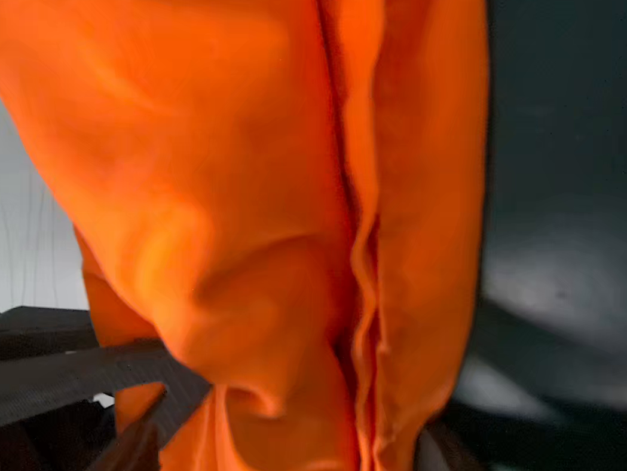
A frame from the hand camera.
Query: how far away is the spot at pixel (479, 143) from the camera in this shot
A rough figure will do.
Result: Somewhere near 3 inches.
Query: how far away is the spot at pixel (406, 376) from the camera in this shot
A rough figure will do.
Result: Somewhere near 3 inches.
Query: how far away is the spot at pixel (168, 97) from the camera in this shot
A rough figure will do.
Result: Somewhere near 3 inches.
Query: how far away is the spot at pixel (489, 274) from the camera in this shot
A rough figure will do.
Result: Somewhere near 3 inches.
